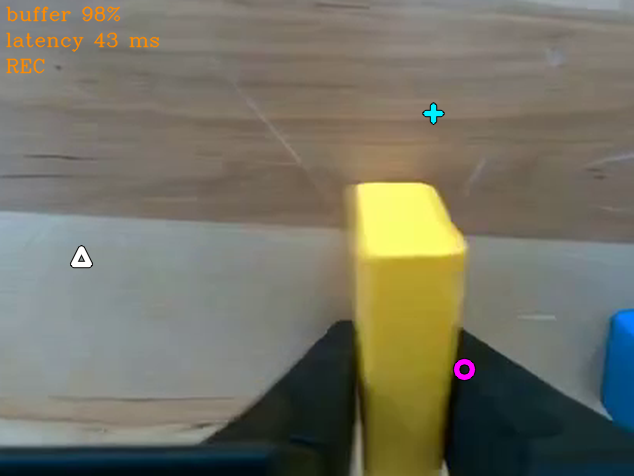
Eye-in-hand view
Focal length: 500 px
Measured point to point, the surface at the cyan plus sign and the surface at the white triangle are 0.073 meters apart.
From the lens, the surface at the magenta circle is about 0.080 meters away.
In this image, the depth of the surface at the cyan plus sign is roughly 0.093 meters.
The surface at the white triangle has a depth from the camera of 0.101 meters.
